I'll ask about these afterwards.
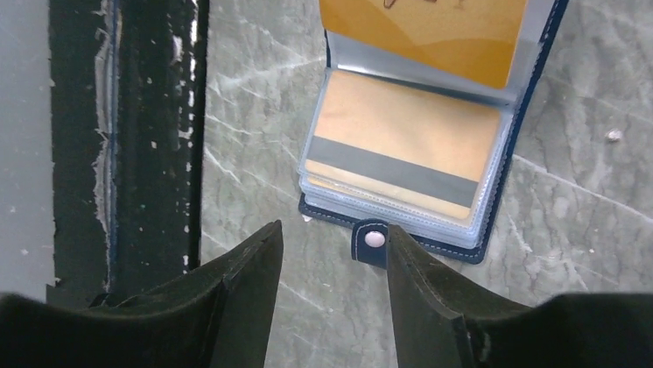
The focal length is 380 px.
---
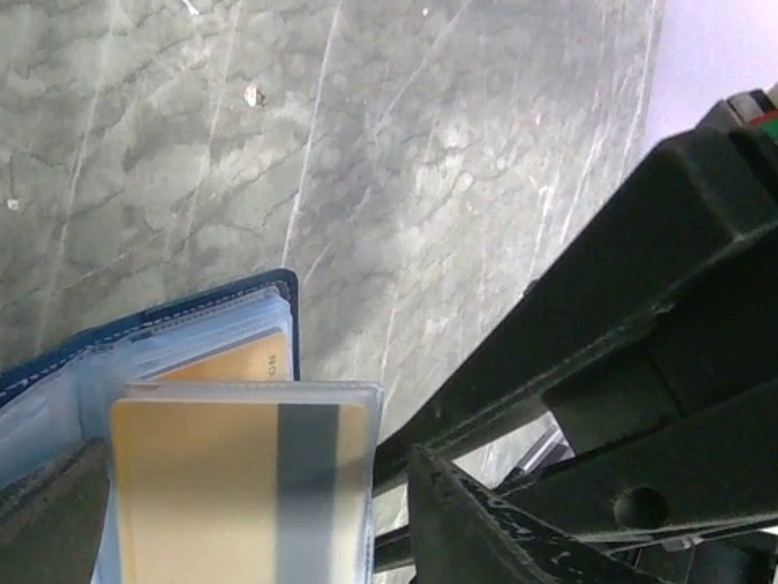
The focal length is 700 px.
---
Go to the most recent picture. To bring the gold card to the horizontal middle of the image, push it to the right.
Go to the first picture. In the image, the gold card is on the right.
